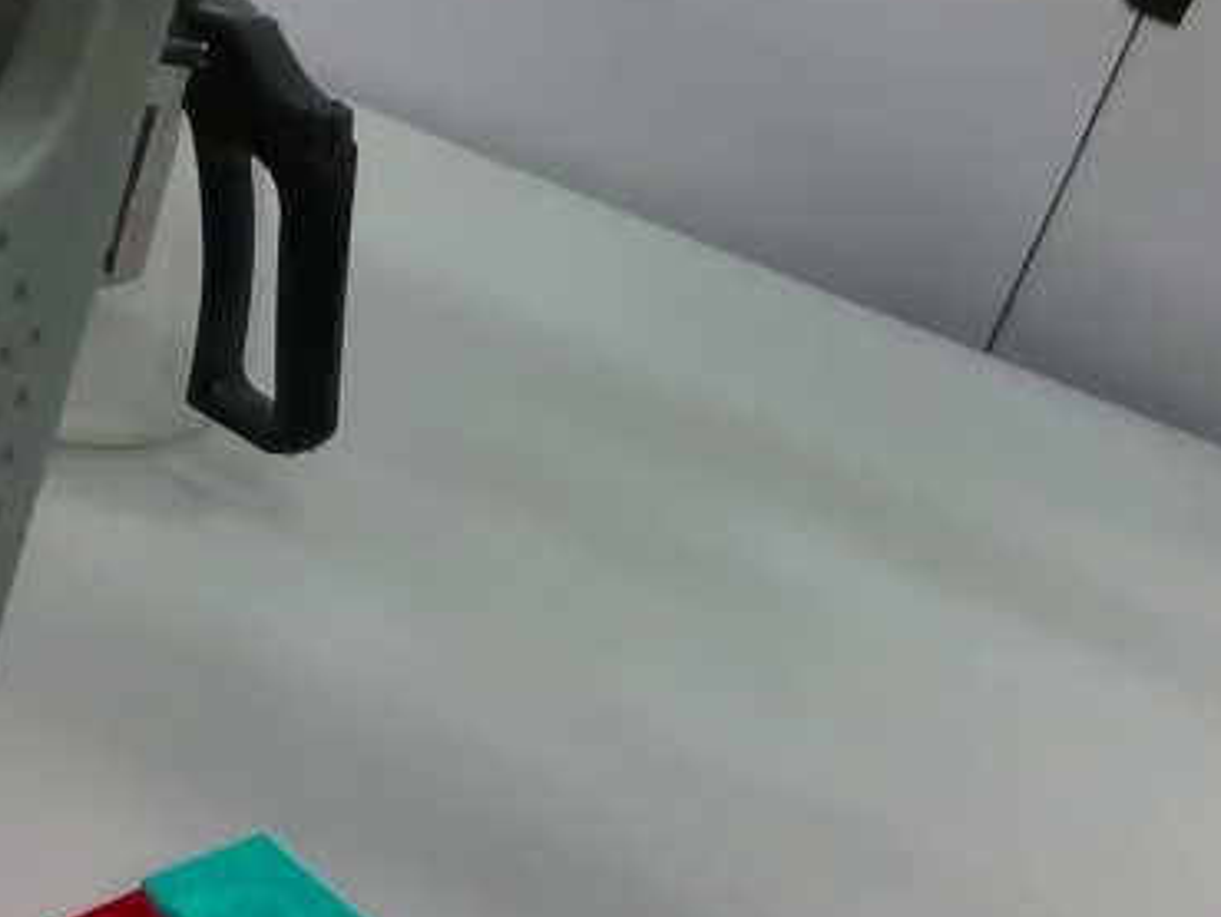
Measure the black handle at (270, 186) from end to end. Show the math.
True size ~ 10.9 cm
Endpoints: (266, 19), (277, 453)
Size in the image = sqrt((277 - 266)**2 + (453 - 19)**2) = 434 px
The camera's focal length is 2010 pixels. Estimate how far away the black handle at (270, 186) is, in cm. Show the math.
Depth = focal length * true size / size in the image = 2010 * 10.9 / 434 = 50.5 cm
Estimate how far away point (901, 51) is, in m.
0.849
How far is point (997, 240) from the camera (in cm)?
86.8
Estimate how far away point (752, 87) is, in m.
0.871
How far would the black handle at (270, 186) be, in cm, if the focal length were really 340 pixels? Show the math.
Depth = focal length * true size / size in the image = 340 * 10.9 / 434 = 8.5 cm
